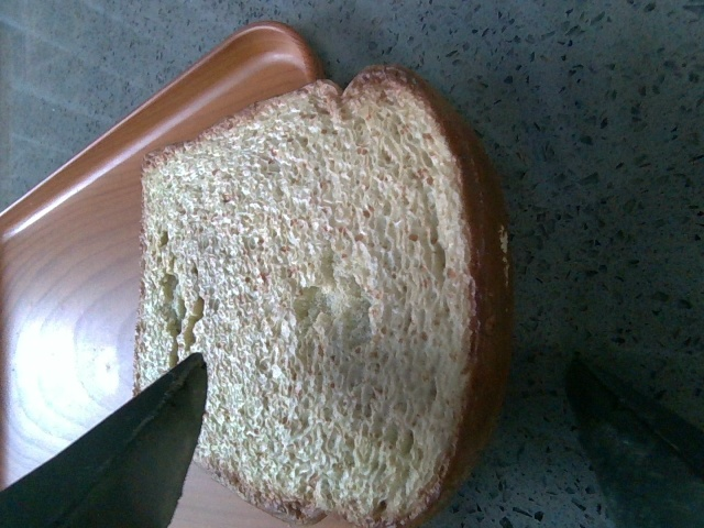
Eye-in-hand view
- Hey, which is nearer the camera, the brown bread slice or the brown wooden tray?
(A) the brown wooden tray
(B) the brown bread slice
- (B) the brown bread slice
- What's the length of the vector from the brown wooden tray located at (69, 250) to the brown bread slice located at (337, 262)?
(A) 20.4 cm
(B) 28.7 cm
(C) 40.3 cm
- (A) 20.4 cm
